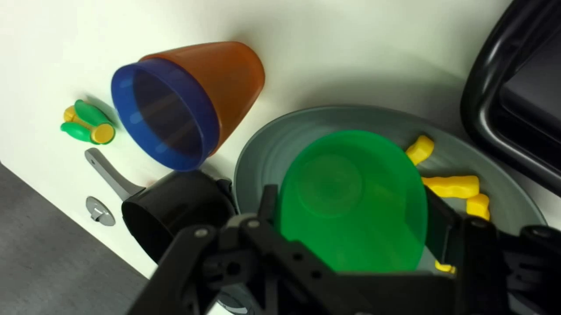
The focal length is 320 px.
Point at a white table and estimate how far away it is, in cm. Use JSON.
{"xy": [342, 26], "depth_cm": 20.8}
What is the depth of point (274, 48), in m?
0.24
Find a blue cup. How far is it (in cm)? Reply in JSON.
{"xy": [200, 105], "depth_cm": 19.1}
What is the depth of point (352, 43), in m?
0.21
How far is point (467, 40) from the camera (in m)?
0.18
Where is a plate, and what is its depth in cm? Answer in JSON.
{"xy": [271, 162], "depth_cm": 29.7}
